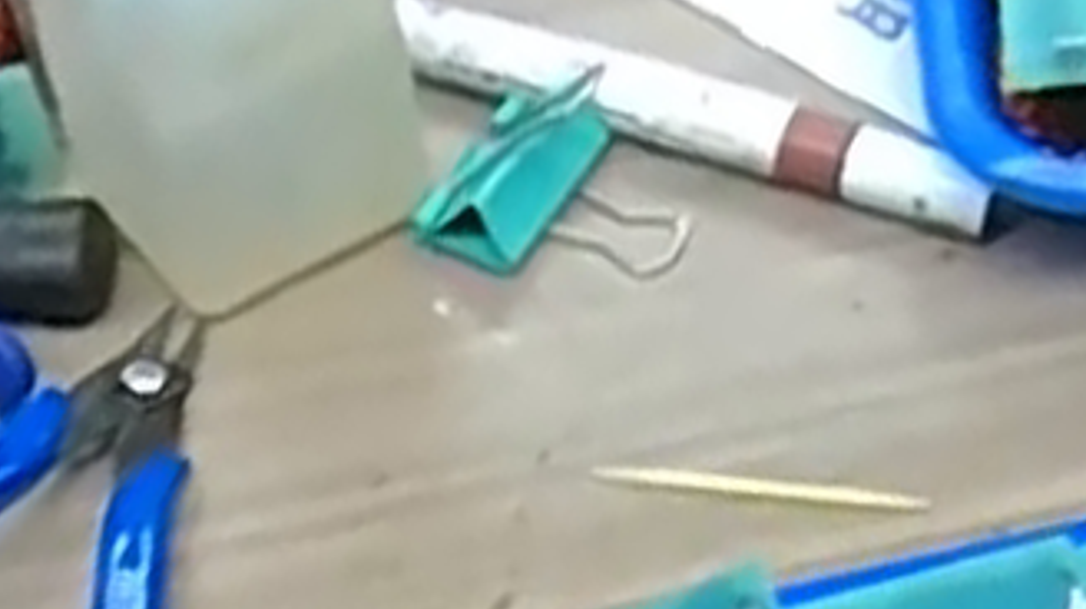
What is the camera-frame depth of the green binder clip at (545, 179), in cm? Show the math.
Edge pixels: (410, 219), (689, 219)
Actual size across the view ≈ 5.3 cm
Size in pixels = 689 - 410 = 279 px
Focal length ≈ 2330 px
Distance from the camera = focal length × actual size / size in pixels = 2330 × 5.3 / 279 = 44.3 cm
